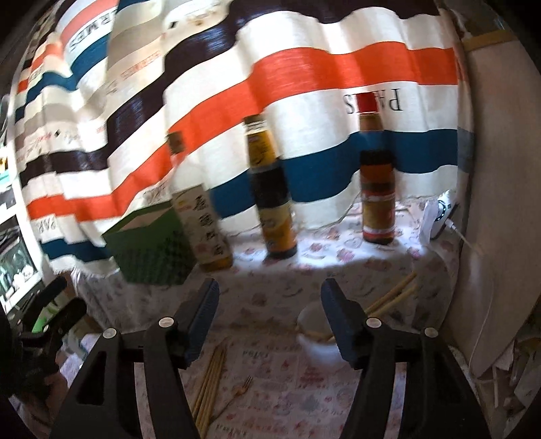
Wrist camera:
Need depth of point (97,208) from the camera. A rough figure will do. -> approx. 0.39 m
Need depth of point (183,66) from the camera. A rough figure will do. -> approx. 0.24 m
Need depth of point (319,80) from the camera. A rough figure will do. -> approx. 0.21 m
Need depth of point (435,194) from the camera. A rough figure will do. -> approx. 0.26 m
